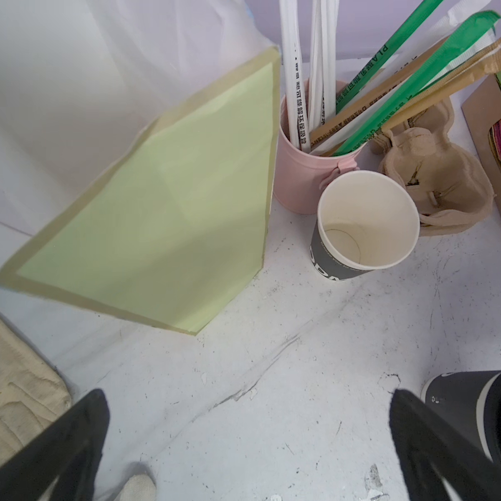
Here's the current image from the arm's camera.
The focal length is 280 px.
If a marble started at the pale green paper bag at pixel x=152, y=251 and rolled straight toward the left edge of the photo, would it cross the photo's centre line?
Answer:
no
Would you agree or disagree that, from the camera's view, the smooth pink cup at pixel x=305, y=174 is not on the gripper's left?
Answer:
agree
